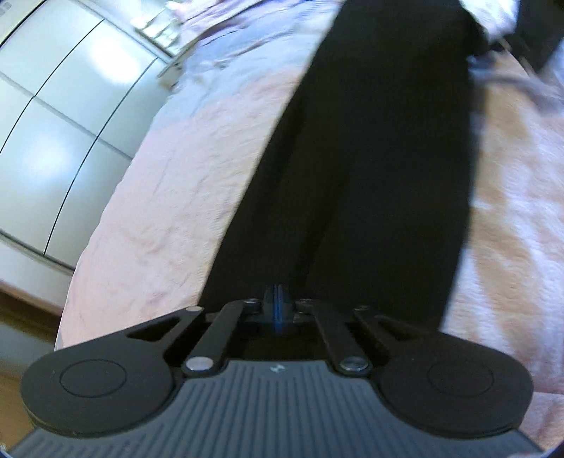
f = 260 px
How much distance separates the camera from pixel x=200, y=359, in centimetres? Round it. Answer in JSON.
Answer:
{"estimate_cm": 6}
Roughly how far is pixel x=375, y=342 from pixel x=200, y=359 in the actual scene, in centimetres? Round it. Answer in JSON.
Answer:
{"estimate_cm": 5}
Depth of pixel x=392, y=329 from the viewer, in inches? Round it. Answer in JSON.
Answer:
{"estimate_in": 3}
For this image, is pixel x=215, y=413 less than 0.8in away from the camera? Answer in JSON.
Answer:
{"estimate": false}
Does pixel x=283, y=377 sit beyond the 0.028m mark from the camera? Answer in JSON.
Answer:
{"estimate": true}
